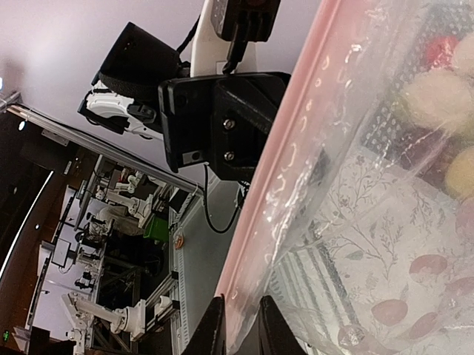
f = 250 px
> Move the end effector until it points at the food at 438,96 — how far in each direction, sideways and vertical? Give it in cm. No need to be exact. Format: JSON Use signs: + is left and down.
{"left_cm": -22, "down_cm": -8}
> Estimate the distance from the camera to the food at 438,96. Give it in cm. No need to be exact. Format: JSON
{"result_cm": 21}
